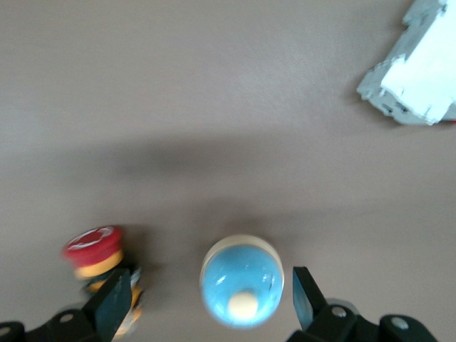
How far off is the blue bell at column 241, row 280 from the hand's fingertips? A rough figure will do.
~3 cm

